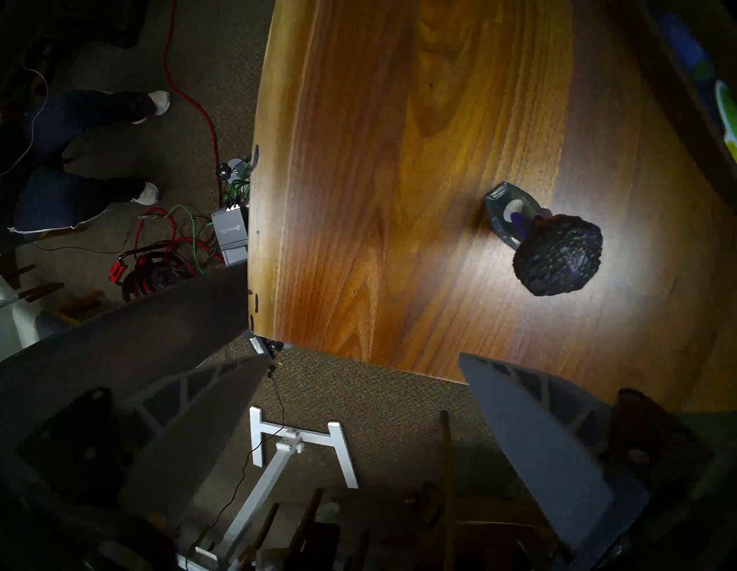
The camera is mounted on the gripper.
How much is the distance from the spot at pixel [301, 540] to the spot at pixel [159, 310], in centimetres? Roughly 151.6 cm
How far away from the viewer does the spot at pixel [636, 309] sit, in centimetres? Roughly 21.0 cm
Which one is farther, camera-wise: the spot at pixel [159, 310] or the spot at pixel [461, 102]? The spot at pixel [159, 310]
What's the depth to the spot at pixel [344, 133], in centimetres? Roughly 23.1 cm
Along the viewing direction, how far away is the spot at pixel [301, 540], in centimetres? Roughly 116.2 cm
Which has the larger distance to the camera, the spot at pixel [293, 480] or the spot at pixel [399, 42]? The spot at pixel [293, 480]
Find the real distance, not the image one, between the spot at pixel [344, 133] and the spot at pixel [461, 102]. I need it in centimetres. Roughly 9.7 cm
